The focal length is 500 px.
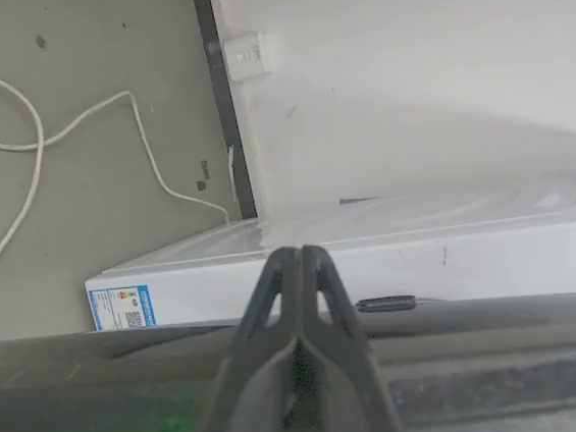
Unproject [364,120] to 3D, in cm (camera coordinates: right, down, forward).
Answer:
(17.6, -21.8, 114.6)

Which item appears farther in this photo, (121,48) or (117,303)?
(121,48)

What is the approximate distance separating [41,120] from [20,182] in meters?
0.109

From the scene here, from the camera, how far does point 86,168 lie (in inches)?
32.16

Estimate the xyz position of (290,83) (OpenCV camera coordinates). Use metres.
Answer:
(0.005, -0.317, 1.201)

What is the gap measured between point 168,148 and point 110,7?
10.90 inches

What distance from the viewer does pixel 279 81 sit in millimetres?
1210

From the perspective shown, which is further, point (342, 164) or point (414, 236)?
point (342, 164)

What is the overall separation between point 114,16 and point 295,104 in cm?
43.9

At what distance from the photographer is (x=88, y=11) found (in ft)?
2.909

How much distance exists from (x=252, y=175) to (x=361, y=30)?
1.391ft

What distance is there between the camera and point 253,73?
123.4cm

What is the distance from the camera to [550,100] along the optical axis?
3.315 ft

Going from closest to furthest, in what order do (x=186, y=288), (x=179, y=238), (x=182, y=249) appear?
1. (x=186, y=288)
2. (x=182, y=249)
3. (x=179, y=238)

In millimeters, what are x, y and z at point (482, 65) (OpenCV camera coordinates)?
(413, -319, 1049)

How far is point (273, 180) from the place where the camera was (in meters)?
1.238

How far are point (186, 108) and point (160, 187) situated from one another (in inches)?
8.54

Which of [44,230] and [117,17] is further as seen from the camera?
[117,17]

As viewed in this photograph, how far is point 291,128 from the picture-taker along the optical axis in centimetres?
121.1

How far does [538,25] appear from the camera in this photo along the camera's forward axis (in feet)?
3.300

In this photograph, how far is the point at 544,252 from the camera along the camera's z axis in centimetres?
55.4

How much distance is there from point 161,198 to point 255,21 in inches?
21.00

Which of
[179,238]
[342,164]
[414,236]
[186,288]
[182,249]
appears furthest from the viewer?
[342,164]
